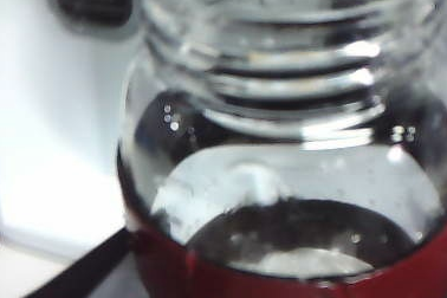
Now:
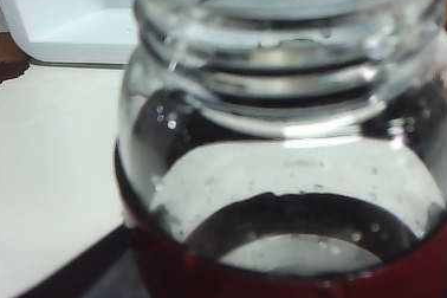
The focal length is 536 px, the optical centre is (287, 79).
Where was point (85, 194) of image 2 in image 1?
out of view
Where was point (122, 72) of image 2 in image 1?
hidden
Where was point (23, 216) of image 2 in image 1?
out of view
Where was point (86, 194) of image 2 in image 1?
out of view
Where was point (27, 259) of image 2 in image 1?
out of view
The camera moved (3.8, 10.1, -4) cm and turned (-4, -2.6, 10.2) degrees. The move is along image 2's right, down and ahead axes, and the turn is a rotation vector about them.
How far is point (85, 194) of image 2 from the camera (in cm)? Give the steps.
Same point in image 1: out of view, so can't triangulate
Estimated depth ≈ 23.2 cm
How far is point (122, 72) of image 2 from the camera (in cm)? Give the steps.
Same point in image 1: hidden, so can't triangulate
Estimated depth ≈ 31.6 cm
